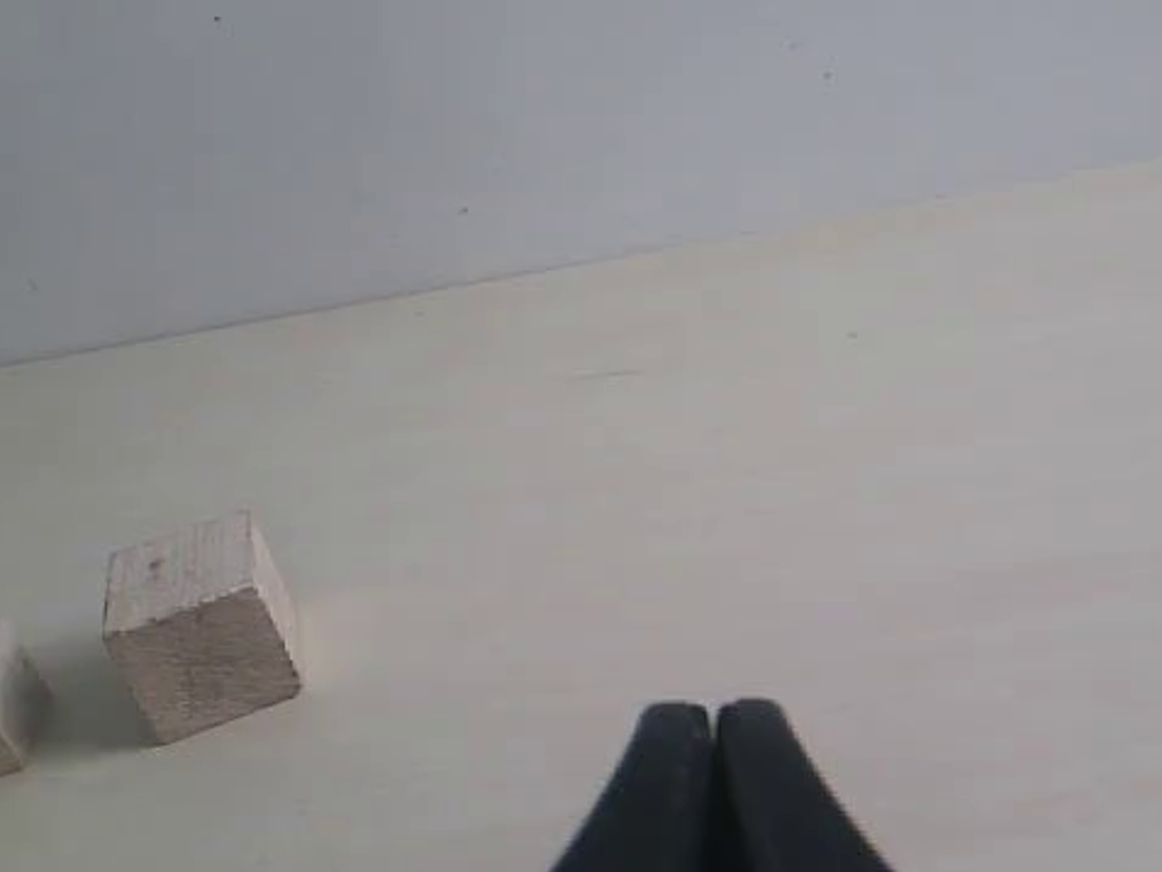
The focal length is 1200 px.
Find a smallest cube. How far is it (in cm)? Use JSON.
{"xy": [200, 615], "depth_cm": 38.7}
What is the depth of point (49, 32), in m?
0.61
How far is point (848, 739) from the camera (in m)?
0.35
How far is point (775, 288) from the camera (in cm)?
61.6
